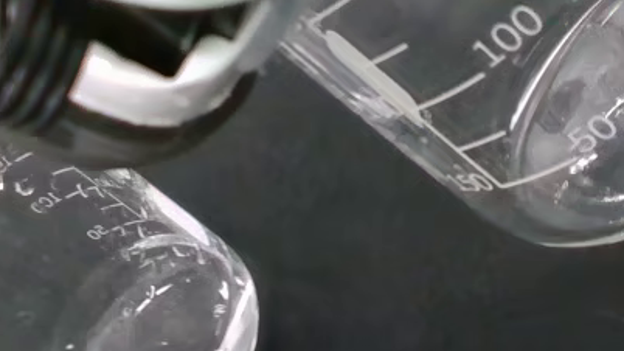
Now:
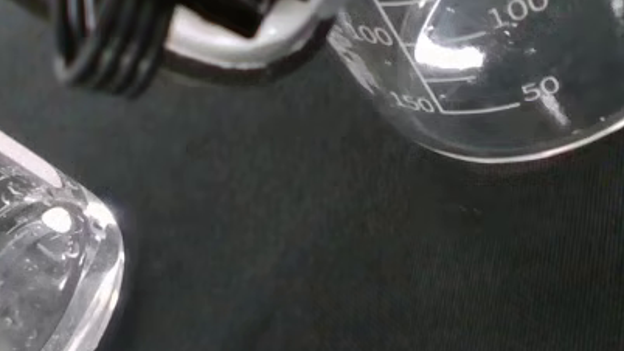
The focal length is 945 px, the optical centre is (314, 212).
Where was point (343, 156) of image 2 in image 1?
[484, 238]
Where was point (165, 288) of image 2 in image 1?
[302, 345]
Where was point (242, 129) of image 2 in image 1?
[373, 193]
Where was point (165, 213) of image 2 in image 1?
[296, 268]
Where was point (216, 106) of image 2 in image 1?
[343, 164]
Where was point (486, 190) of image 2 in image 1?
out of view
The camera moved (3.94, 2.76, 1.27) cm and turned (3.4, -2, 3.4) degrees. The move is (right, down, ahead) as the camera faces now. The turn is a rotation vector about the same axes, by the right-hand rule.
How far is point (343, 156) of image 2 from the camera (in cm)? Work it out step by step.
Match in image 1: (484, 238)
Lens distortion: small
With the camera's turn undone = (484, 238) rotated by (-3.4, 2, -3.4) degrees = (522, 283)
Parallax in x = 522 - 343 = 179 px
Pixels from centre = 522 - 314 = 208 px
Depth = (focal length × move right - pixels from centre × move ahead) / parallax = (945 × 3.94 - 208 × 1.27) / 179 = (3723.3 - 264.16) / 179 = 3459.14 / 179 = 19.3 cm
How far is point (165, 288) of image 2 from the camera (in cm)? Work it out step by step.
Match in image 1: (302, 345)
Lens distortion: small
With the camera's turn undone = (302, 345) rotated by (-3.4, 2, -3.4) degrees = (345, 402)
Parallax in x = 345 - 165 = 180 px
Pixels from centre = 345 - 314 = 31 px
Depth = (focal length × move right - pixels from centre × move ahead) / parallax = (945 × 3.94 - 31 × 1.27) / 180 = (3723.3 - 39.37) / 180 = 3683.93 / 180 = 20.5 cm
